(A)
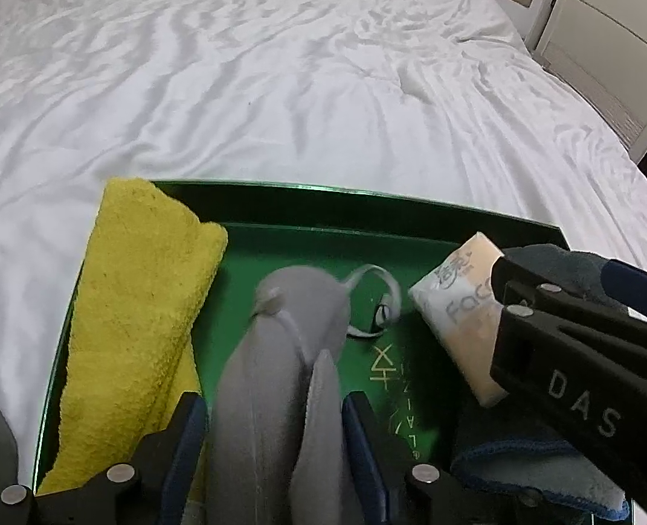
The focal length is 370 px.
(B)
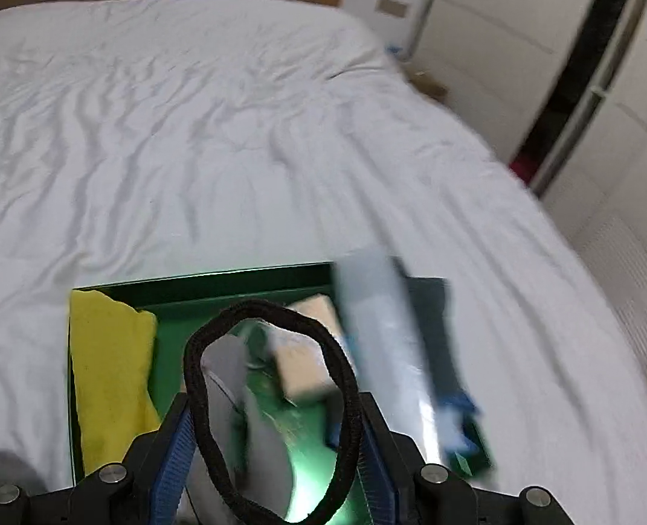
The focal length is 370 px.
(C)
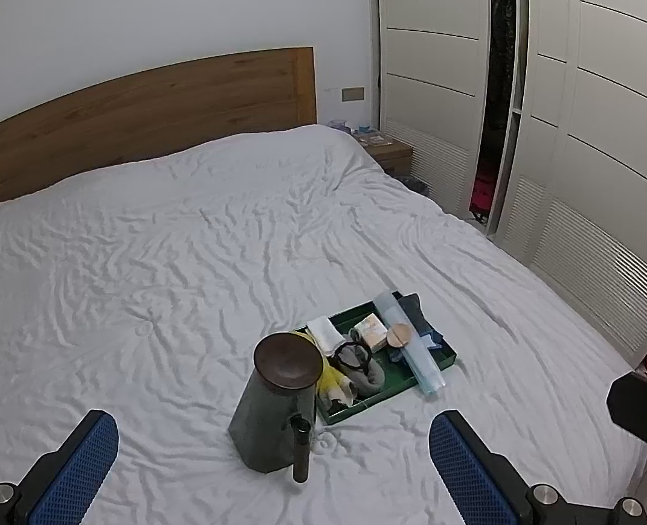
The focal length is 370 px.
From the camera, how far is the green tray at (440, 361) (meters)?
0.832 m

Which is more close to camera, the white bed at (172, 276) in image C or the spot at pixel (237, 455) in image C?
the spot at pixel (237, 455) in image C

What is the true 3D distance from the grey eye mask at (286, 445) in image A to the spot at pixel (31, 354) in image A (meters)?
0.137 m

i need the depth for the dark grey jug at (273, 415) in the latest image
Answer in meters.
0.563 m

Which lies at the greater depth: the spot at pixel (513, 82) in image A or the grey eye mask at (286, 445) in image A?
the spot at pixel (513, 82) in image A

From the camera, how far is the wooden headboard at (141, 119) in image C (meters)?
1.591 m

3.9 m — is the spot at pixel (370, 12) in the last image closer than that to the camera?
yes

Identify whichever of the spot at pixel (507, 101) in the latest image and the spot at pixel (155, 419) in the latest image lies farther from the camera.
the spot at pixel (507, 101) in the latest image

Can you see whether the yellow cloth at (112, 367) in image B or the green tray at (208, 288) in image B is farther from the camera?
the green tray

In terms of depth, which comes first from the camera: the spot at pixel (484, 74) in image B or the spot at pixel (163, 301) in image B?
the spot at pixel (163, 301) in image B

